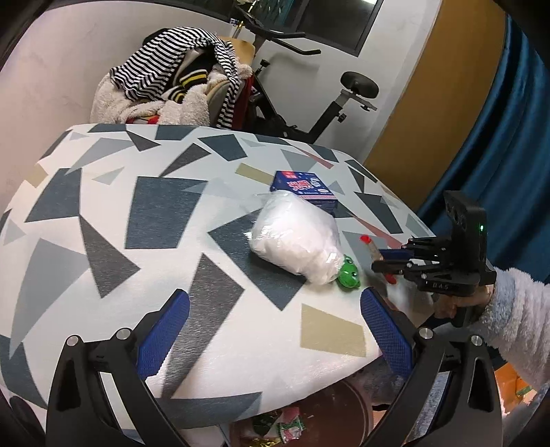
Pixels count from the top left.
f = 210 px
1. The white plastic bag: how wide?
105 mm
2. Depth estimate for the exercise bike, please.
765 mm
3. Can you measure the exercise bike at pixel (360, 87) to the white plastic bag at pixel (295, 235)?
945 mm
